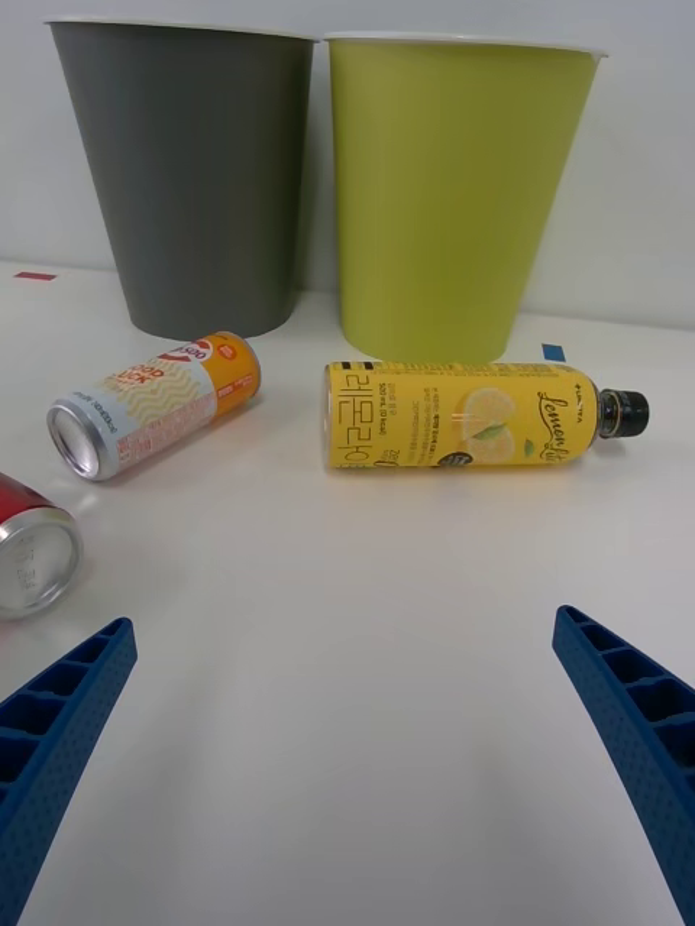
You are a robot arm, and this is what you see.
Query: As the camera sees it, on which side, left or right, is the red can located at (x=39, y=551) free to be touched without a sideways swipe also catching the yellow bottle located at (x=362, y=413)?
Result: left
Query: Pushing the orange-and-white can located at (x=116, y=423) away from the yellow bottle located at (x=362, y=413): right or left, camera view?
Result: left
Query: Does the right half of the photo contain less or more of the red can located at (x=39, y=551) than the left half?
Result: less
